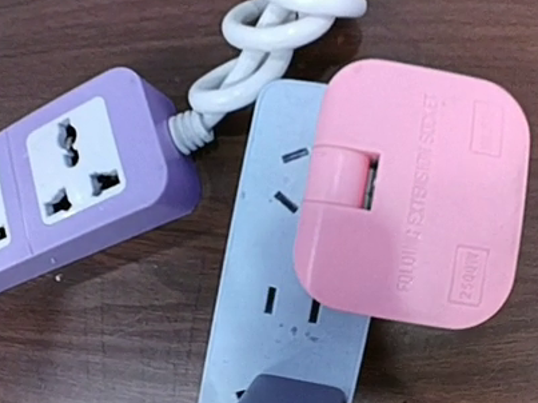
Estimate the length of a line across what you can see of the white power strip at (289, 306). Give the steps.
True span ≈ 4.4 cm
Edges: (219, 293), (369, 321)
Span in the image = √((369 - 219)² + (321 - 293)²) = 153 px
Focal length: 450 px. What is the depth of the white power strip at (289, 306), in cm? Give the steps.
Distance from the camera = focal length · true span / span in the image = 450 · 4.4 / 153 = 12.9 cm
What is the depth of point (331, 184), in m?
0.114
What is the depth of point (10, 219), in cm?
14.3
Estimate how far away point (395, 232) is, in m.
0.108
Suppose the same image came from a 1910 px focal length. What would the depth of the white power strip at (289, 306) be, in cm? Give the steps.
Distance from the camera = focal length · true span / span in the image = 1910 · 4.4 / 153 = 54.9 cm
